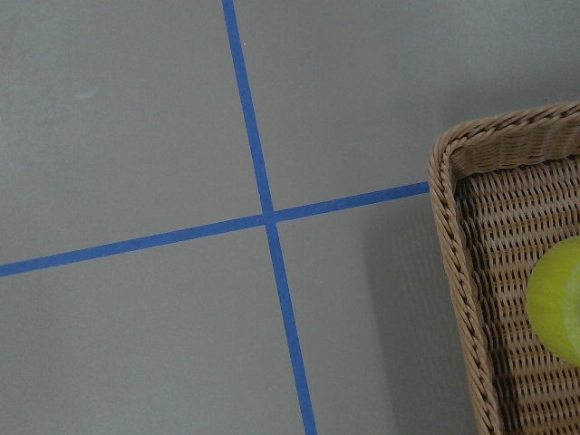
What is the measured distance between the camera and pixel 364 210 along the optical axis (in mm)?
377

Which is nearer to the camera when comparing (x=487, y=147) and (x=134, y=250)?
(x=487, y=147)

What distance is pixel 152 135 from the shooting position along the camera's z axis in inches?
15.32

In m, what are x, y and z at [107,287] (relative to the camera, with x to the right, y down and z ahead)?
(-0.165, 0.062, 0.381)

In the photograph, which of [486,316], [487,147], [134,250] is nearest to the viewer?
[487,147]

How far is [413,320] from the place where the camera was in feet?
1.208

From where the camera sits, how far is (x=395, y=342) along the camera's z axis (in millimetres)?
368

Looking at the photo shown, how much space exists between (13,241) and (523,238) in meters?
0.454

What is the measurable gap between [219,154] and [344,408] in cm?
25.1

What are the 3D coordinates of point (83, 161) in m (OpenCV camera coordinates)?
(-0.191, -0.053, 0.390)

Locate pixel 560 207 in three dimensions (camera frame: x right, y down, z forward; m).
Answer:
(0.229, -0.010, 0.355)

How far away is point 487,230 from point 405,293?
87 mm

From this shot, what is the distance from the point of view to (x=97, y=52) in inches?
15.58

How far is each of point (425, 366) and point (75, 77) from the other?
414 mm

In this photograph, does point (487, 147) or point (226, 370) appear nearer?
point (487, 147)

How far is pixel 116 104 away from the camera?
39.2cm

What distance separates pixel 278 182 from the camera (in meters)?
0.383

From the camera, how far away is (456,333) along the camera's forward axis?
36.7 cm

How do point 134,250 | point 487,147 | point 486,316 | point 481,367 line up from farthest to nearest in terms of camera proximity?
point 134,250, point 486,316, point 487,147, point 481,367

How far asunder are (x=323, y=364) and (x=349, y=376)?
25 millimetres

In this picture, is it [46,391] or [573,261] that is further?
[46,391]

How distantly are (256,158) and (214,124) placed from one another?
5.1 centimetres

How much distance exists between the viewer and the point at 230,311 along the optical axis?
14.81 inches
